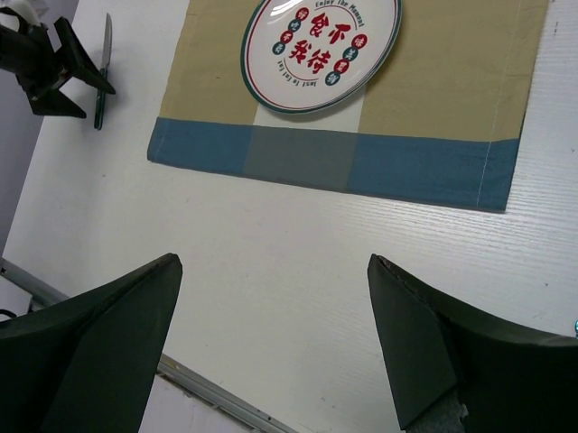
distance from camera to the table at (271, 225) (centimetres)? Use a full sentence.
The table at (271, 225) appears at a camera distance of 41.5 cm.
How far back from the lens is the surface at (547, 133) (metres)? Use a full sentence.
In camera coordinates, the surface at (547, 133) has a depth of 0.299 m.
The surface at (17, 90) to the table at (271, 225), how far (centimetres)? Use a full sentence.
distance from the surface at (17, 90) to the table at (271, 225) is roughly 66.1 cm
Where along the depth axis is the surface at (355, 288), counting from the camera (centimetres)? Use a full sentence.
Measured from the camera, the surface at (355, 288) is 35.6 cm away.
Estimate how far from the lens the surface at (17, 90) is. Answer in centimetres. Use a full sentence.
Along the camera's viewing axis, the surface at (17, 90) is 70.6 cm out.
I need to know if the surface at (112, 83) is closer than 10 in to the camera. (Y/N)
N.
